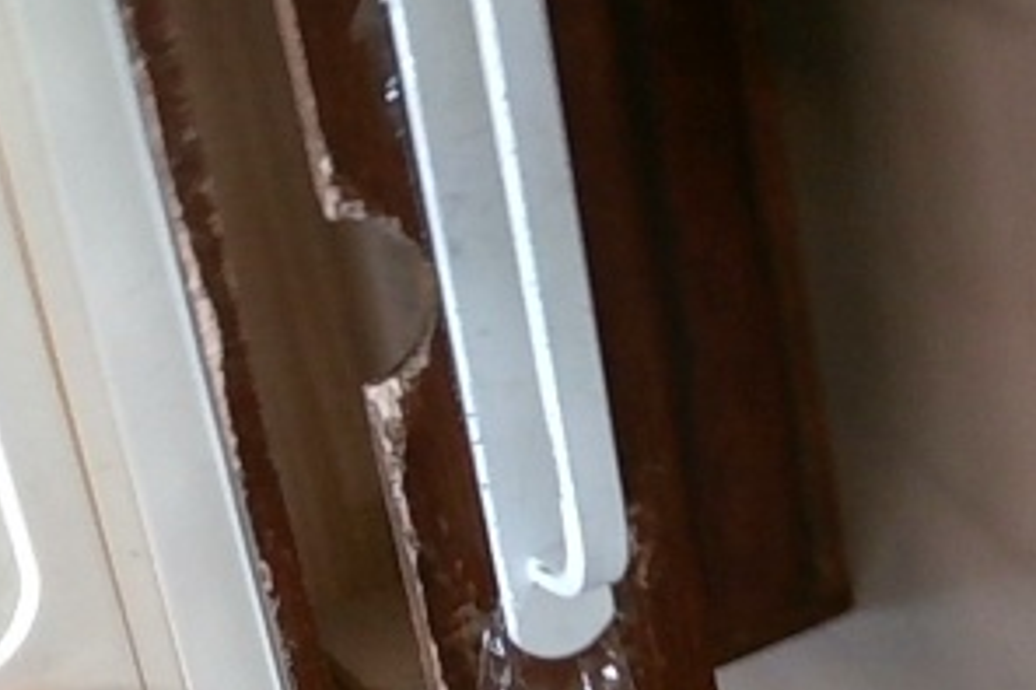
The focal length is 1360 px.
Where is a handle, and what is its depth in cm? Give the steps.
Position in the image: (509, 253)
Edge pixels: (432, 240), (576, 212)
Size in pixels = √((576 − 432)² + (240 − 212)²) = 147 px
Physical size ≈ 3.4 cm
Distance from the camera = focal length × physical size ÷ size in pixels = 1360 × 3.4 ÷ 147 = 31.5 cm
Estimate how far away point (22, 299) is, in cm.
38.9
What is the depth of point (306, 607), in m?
0.42
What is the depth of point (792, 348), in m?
0.49
